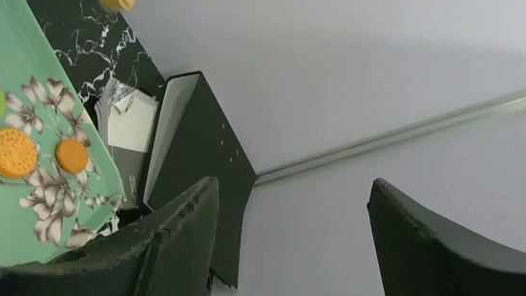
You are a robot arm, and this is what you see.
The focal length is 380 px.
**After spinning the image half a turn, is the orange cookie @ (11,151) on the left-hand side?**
no

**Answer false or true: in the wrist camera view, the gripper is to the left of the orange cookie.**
false

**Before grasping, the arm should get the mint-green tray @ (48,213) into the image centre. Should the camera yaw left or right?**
left

